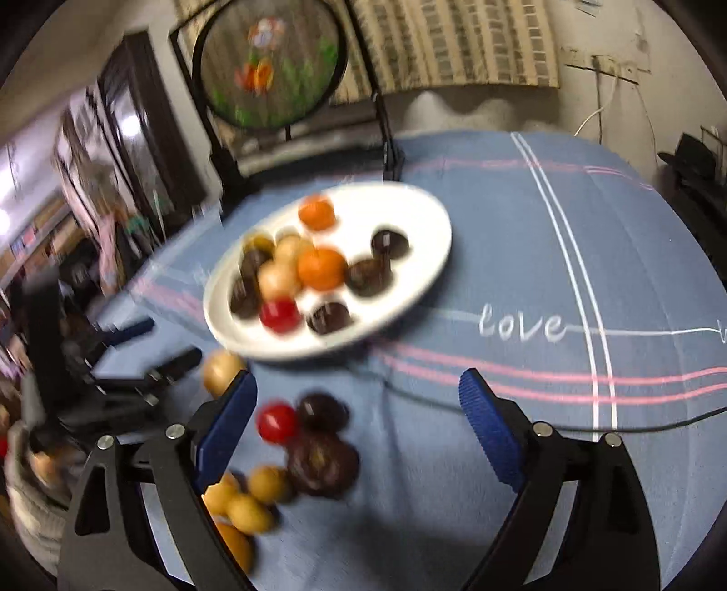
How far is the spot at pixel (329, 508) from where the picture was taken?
About 128 millimeters.
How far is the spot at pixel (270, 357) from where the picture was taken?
About 181 millimeters.
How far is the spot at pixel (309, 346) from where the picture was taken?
About 176 millimeters.
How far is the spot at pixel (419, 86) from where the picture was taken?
About 770 millimeters.
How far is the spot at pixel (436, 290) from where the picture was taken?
About 225 millimeters.
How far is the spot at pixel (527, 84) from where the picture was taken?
About 558 millimeters.
